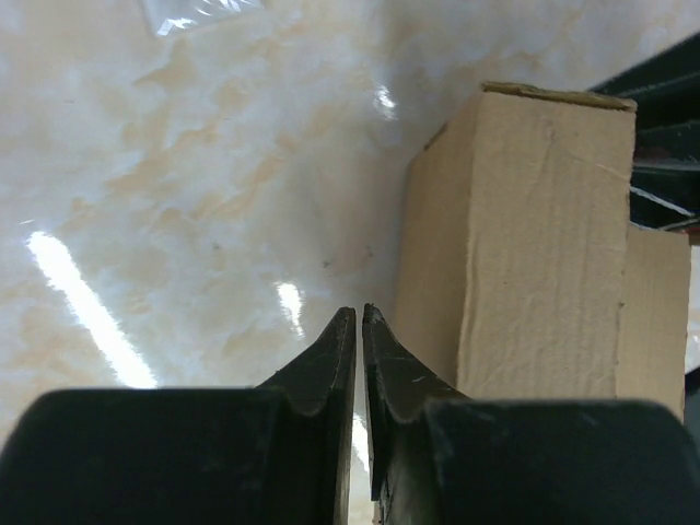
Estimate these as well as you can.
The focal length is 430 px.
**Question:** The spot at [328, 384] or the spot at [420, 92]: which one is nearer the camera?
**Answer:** The spot at [328, 384].

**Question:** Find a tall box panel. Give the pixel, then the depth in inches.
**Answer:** [547, 241], 5.0 inches

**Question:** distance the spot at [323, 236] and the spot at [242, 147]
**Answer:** Approximately 2.2 inches.

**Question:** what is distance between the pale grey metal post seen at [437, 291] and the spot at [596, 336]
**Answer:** Not in view.

